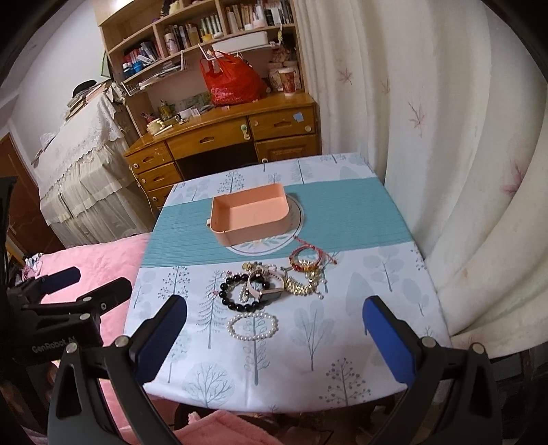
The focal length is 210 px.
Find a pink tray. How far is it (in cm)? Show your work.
Position in the image: (253, 214)
Opposite edges: (207, 224), (288, 206)
Span in the image = sqrt((288 - 207)^2 + (224 - 206)^2) = 83 px
Physical span ≈ 20.0 cm
Depth = focal length * physical span / span in the image = 210 * 20.0 / 83 = 50.6 cm
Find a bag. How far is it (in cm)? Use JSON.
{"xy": [236, 84], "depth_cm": 90.9}
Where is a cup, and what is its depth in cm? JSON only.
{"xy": [286, 73], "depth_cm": 91.0}
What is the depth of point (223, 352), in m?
0.317
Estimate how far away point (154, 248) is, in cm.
51.0
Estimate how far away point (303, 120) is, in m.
0.958
